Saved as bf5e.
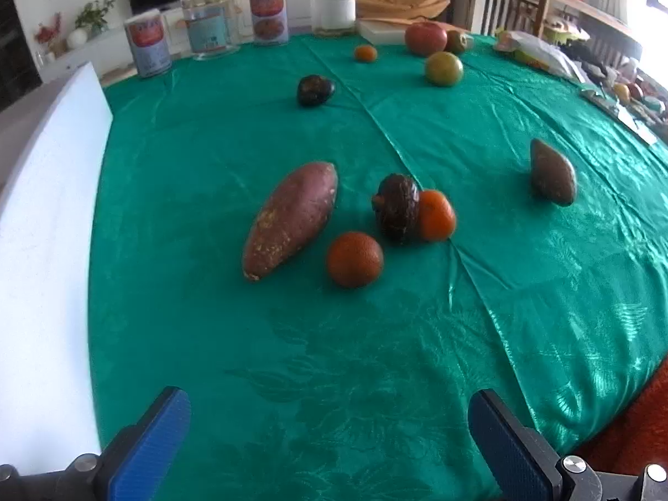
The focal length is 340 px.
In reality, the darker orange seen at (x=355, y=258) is 32 millimeters wide.
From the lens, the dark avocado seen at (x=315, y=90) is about 304 millimeters away.
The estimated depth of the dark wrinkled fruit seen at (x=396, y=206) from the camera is 193 millimeters.
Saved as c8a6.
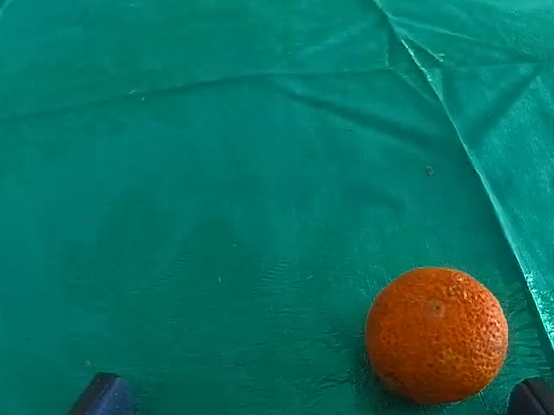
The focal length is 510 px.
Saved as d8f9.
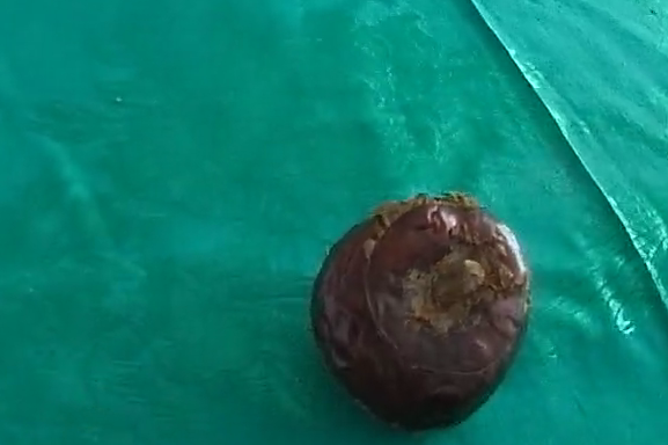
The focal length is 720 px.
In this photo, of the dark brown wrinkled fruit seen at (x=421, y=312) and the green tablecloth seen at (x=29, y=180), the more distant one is the green tablecloth.
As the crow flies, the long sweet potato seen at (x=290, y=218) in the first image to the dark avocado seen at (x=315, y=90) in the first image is 202 millimeters.
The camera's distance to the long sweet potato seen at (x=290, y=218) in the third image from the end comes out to 189 millimeters.
